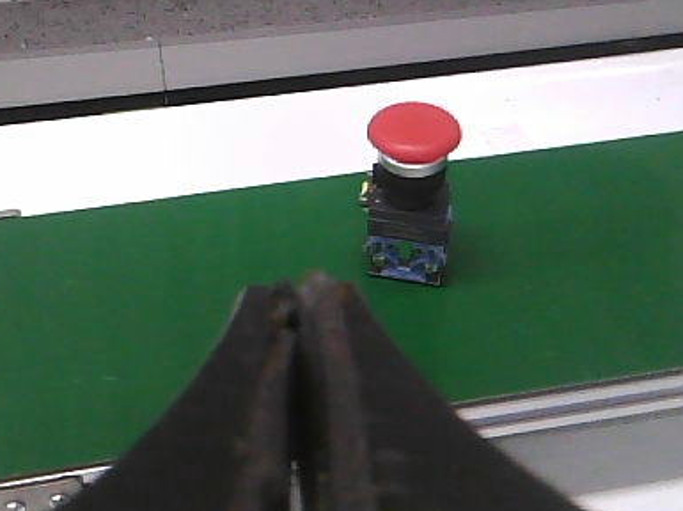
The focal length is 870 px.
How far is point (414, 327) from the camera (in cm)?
36.1
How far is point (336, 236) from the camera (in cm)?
41.1
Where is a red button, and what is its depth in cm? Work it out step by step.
Position in the image: (410, 132)
Endpoints: (368, 133), (460, 133)
Span in the image = 460 - 368 = 92 px
Physical span ≈ 3.7 cm
Depth = focal length × physical span / span in the image = 870 × 3.7 / 92 = 35.0 cm
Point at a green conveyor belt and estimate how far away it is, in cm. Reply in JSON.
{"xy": [4, 348], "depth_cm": 36.1}
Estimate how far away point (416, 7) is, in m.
0.616
